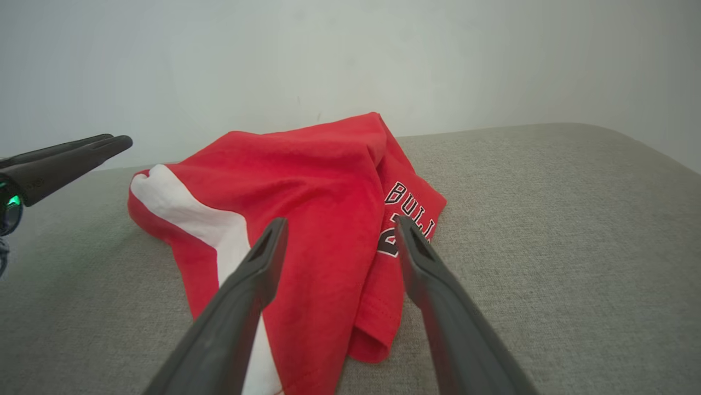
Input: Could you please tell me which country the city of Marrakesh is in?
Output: Marrakesh is in Morocco.
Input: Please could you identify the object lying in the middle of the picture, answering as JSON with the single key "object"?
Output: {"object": "red garment"}
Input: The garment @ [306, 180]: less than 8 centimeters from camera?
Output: no
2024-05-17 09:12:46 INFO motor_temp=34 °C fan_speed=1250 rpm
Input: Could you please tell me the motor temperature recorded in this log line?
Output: The recorded motor temperature is 34 °C.
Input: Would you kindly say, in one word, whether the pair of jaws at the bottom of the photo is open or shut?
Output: Open
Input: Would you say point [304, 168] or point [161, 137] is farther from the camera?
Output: point [161, 137]
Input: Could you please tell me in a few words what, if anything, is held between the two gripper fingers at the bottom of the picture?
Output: Nothing at all
